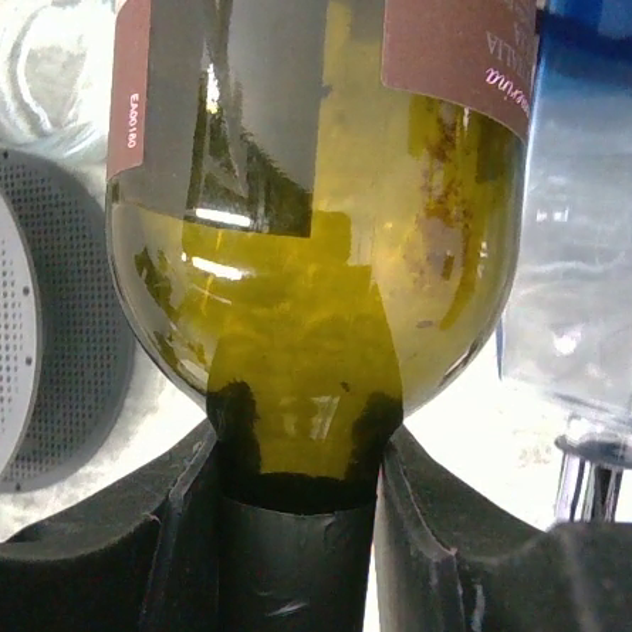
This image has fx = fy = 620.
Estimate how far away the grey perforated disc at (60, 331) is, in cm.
33.9
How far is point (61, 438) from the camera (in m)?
0.340
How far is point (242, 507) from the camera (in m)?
0.107
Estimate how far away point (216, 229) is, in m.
0.085
